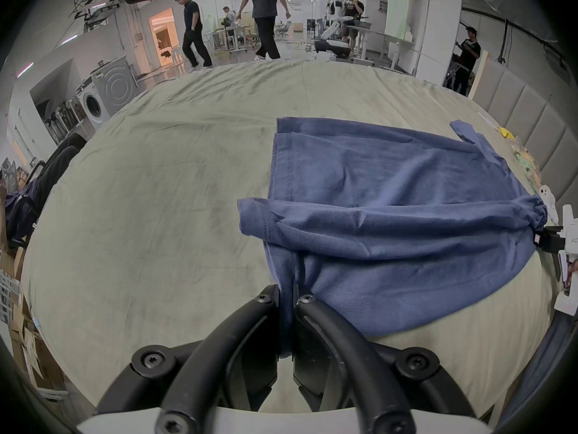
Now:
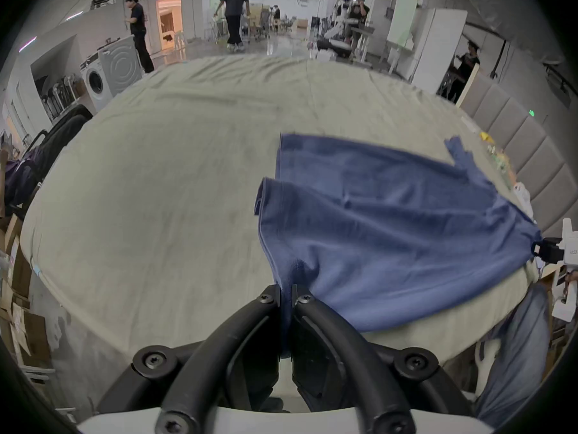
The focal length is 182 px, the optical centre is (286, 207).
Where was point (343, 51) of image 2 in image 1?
[342, 51]
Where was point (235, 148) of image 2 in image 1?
[203, 204]
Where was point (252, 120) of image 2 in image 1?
[229, 153]
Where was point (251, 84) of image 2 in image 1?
[235, 99]
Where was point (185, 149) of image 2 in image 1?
[146, 206]
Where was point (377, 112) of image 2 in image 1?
[396, 118]
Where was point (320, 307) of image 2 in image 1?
on the gripper
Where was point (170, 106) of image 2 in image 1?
[141, 139]
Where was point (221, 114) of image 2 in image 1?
[192, 147]
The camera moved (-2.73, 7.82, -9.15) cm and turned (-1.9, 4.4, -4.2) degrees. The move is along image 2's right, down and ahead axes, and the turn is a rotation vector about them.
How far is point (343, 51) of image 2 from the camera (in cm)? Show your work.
In image 1: (342, 51)
Lens distortion: too large to triangulate
Estimated depth ~ 267.3 cm
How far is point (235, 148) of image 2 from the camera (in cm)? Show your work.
In image 1: (203, 204)
Lens distortion: small
With the camera's turn undone = (203, 204) rotated by (1.9, -4.4, 4.2) degrees = (186, 191)
Disparity in x = 186 - 235 = -49 px
Pixels from centre = 186 - 286 = -100 px
Depth = (focal length * move right - pixels from centre * move ahead) / disparity = (182 * (-2.73) - (-100) * (-9.15)) / (-49) = (-496.86 - 915) / (-49) = -1411.86 / (-49) = 28.8 cm
